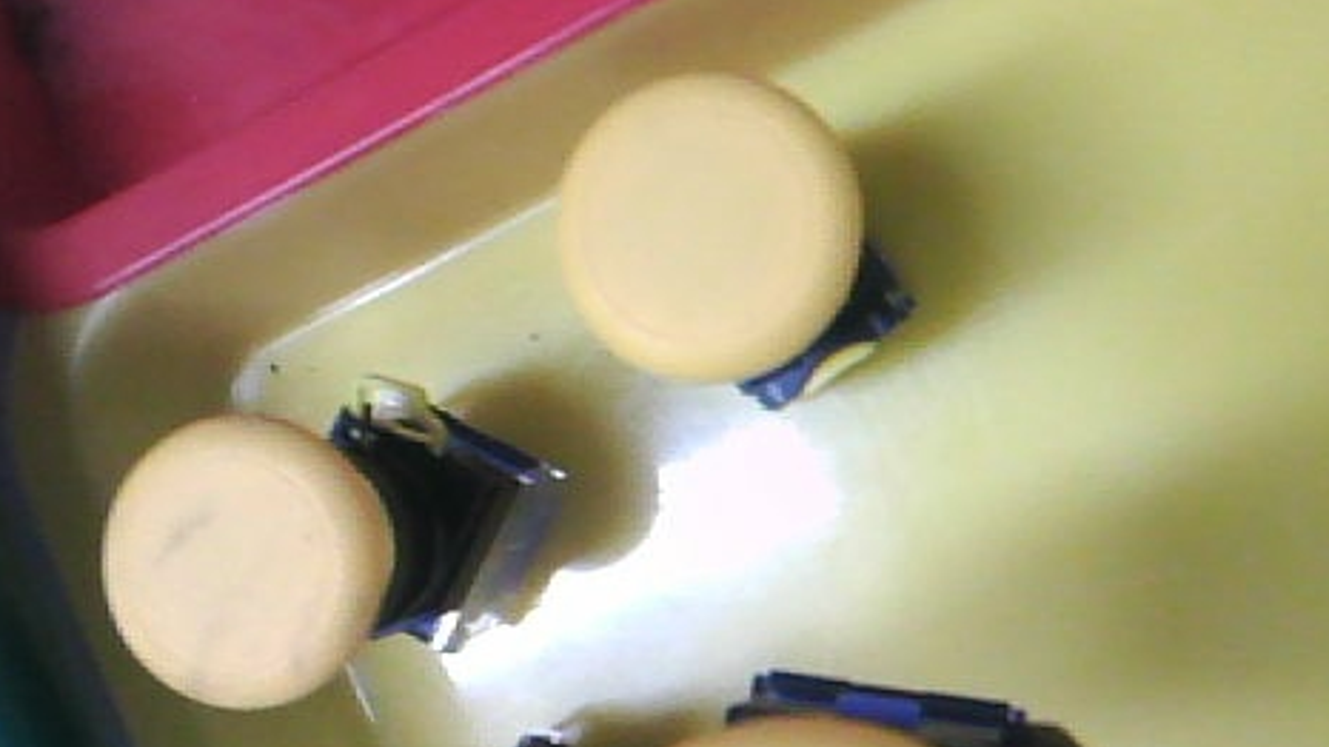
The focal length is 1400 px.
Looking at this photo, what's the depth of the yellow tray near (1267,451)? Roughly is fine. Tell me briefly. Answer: Maybe 9 inches.
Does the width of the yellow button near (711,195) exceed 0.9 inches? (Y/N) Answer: Y.
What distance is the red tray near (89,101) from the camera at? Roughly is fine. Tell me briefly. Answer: Somewhere near 11 inches.
